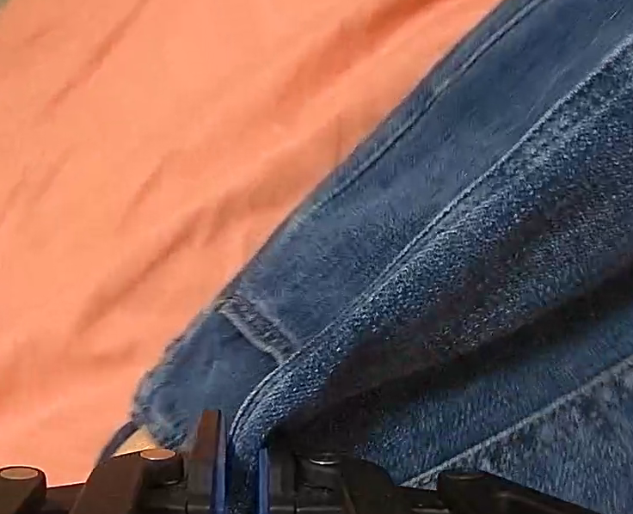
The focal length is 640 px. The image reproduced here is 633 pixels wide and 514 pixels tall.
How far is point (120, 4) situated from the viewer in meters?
0.561

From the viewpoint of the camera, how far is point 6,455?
338mm

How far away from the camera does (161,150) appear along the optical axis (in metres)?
0.379

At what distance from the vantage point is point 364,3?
12.61 inches

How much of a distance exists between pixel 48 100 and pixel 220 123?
0.302 meters

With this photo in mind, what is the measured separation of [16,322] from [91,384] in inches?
3.86

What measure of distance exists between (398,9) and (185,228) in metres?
0.156

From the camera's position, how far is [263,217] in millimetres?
299

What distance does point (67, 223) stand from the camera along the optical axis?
40.9 centimetres

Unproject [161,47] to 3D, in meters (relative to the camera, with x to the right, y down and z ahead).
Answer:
(-0.115, -0.159, 0.459)

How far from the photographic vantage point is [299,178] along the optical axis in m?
0.295

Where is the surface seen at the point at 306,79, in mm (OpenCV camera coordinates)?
(-4, -92, 325)

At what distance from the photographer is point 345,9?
329mm

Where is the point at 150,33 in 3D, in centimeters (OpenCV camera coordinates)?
(-13.1, -18.3, 48.7)

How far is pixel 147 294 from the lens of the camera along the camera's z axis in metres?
0.329
